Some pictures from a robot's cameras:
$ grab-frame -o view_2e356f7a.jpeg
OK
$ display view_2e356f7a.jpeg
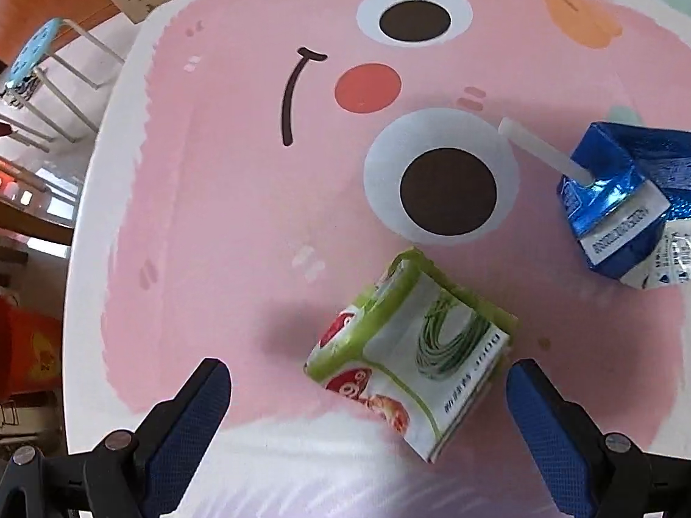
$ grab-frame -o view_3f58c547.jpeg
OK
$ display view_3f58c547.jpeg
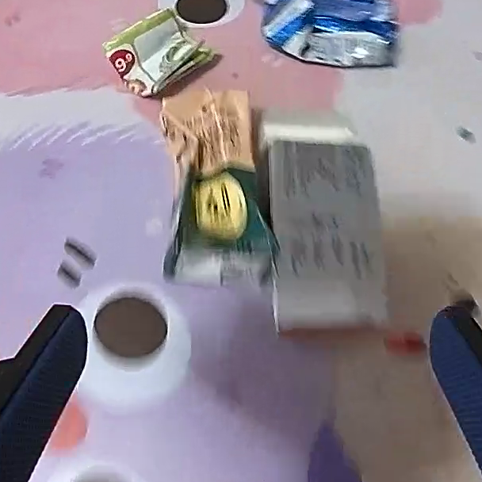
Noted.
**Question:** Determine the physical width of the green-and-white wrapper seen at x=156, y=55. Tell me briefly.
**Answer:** 0.057 meters

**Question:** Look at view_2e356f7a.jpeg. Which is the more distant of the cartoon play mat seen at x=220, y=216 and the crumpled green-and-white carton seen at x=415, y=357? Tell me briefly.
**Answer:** Farther: the cartoon play mat

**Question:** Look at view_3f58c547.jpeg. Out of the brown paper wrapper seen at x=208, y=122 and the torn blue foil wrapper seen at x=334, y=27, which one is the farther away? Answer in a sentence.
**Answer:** That would be the torn blue foil wrapper.

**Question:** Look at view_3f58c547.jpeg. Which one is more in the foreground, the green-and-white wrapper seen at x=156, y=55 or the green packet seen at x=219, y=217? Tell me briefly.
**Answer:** Going with the green packet.

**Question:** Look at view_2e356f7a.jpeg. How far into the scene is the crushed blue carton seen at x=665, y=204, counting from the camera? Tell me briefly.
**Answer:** 0.100 meters, roughly.

